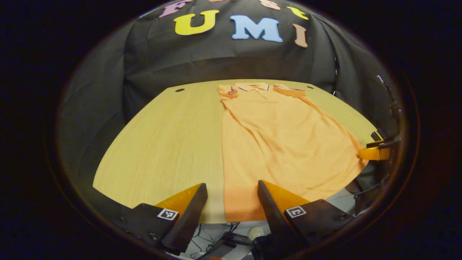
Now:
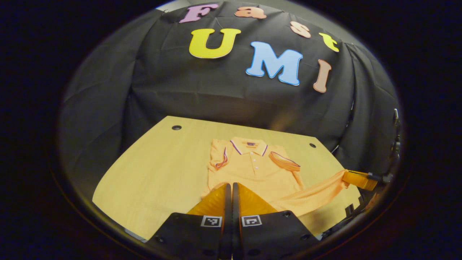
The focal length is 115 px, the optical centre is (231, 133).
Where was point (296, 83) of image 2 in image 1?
[280, 40]
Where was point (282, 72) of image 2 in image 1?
[264, 33]
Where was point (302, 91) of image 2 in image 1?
[287, 46]
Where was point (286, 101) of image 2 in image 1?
[274, 54]
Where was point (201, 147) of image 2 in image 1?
[209, 94]
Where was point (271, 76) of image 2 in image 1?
[256, 37]
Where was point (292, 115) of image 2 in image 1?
[283, 65]
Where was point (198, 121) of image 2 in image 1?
[198, 84]
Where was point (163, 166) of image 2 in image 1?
[175, 111]
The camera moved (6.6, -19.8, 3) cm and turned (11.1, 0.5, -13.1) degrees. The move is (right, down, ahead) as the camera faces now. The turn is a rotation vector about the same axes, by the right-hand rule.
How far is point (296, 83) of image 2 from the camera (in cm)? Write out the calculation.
Match in image 1: (280, 40)
Lens distortion: too large to triangulate
Depth ≈ 62.6 cm
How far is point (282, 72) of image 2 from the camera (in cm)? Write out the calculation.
Match in image 1: (264, 33)
Lens distortion: too large to triangulate
Depth ≈ 60.6 cm
